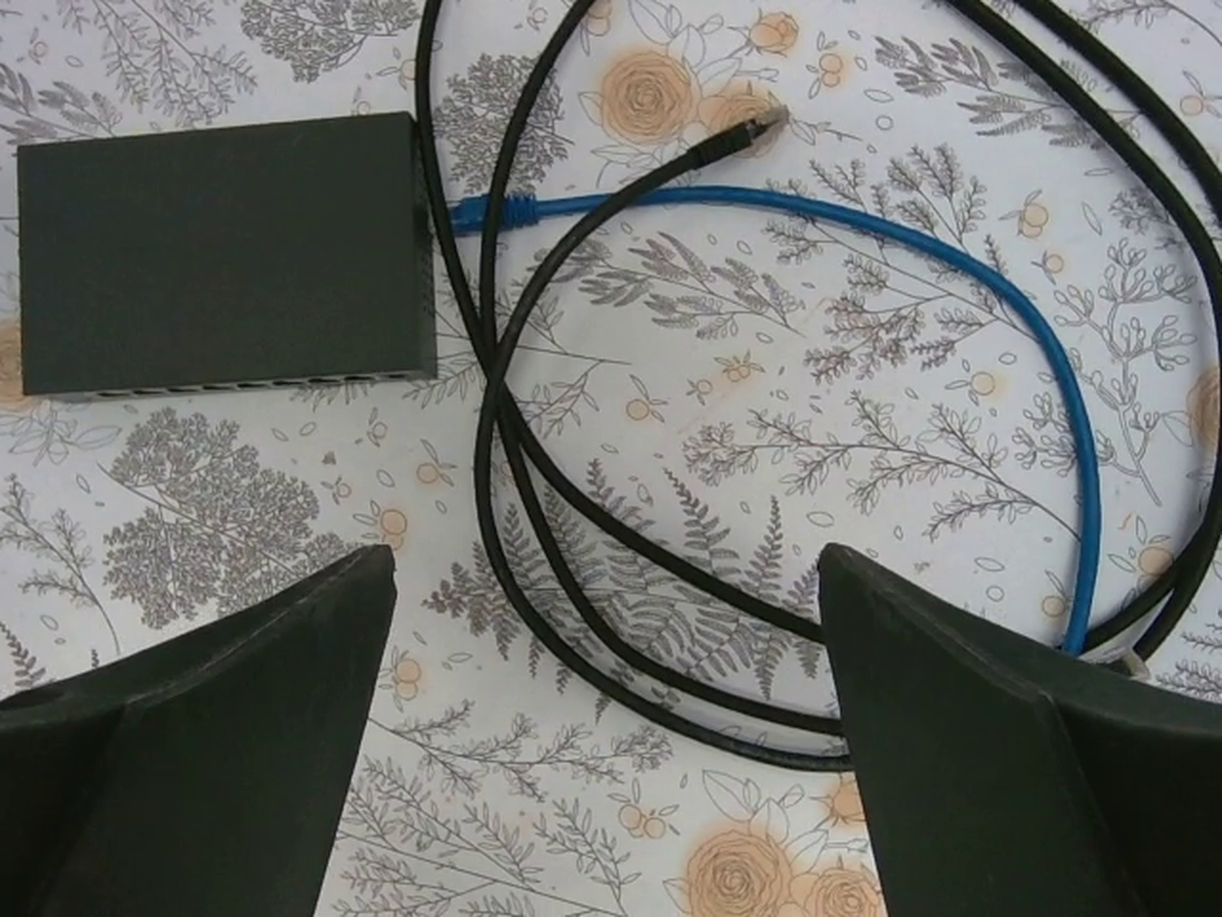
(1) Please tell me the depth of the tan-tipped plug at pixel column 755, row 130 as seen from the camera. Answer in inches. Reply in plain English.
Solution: Looks like 11 inches.
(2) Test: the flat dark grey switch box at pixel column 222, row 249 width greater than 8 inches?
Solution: no
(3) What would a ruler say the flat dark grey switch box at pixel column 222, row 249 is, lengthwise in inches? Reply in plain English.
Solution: close to 6 inches
